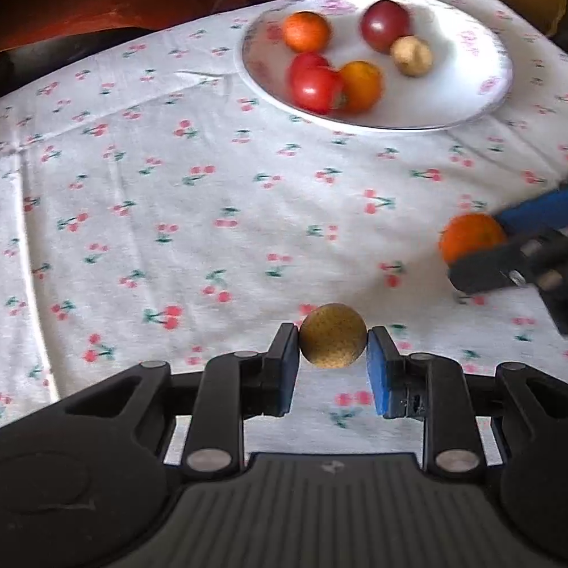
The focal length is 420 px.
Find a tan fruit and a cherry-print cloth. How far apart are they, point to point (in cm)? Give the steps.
Tan fruit: pixel (334, 330), depth ≈ 15.2 cm
Cherry-print cloth: pixel (125, 209), depth ≈ 21.7 cm
Gap across the image ≈ 12.6 cm
Depth gap = 21.7 − 15.2 = 6.5 cm
Distance = √(gap across the image² + depth gap²) = √(12.6² + 6.5²) = 14.2 cm
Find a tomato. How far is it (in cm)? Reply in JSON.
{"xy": [318, 87], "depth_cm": 21.8}
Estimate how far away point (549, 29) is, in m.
0.539
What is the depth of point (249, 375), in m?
0.109
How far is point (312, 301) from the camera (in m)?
0.192
